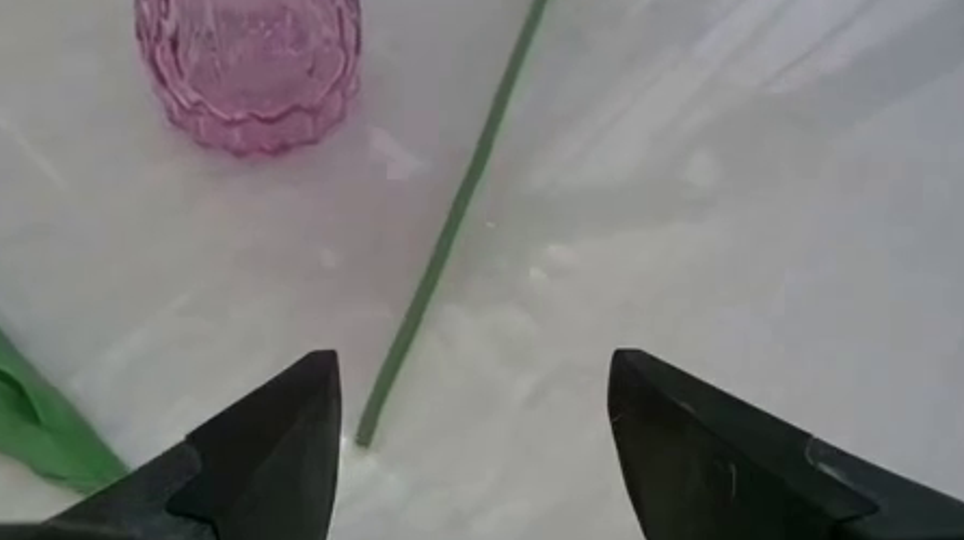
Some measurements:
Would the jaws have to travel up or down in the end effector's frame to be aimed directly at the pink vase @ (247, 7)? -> Up
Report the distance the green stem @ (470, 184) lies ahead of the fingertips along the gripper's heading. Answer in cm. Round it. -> ~13 centimeters
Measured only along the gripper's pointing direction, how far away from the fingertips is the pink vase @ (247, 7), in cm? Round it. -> ~10 centimeters
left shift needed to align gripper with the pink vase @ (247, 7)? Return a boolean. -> True
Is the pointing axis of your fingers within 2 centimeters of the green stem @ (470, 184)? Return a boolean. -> True
